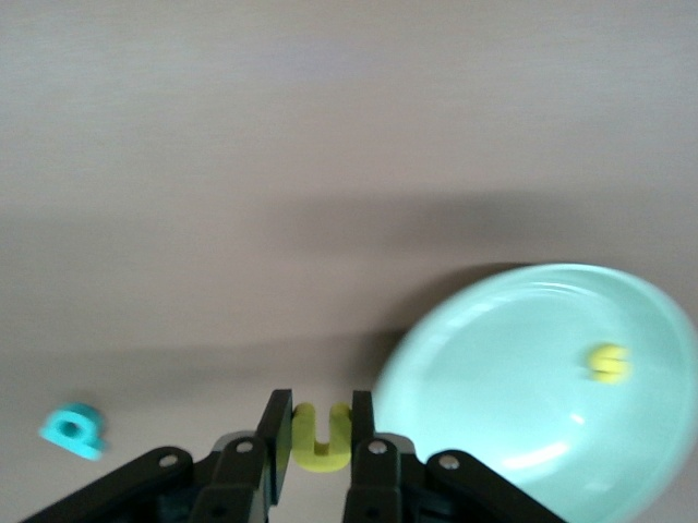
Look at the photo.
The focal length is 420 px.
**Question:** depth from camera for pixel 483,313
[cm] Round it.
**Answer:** 24 cm

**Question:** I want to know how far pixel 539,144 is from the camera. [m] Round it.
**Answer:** 0.22 m

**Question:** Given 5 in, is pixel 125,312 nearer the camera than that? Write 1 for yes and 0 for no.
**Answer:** 0

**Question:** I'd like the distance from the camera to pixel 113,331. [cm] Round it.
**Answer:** 23 cm

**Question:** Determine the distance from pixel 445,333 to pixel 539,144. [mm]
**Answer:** 115 mm

